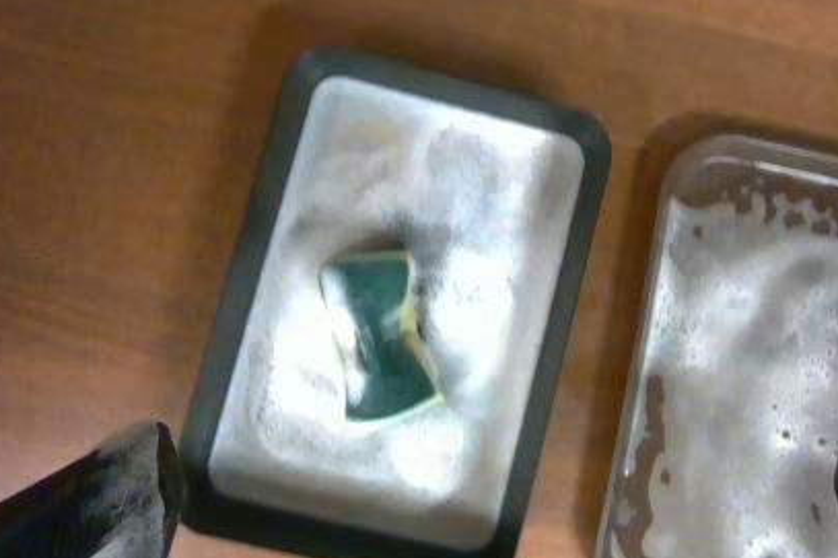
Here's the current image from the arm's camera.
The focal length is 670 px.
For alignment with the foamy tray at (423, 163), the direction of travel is left.
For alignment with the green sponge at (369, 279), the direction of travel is left.
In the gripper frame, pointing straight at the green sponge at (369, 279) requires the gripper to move down.
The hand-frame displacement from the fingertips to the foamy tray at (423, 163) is 5.5 cm to the left, 7.6 cm down and 31.1 cm forward.
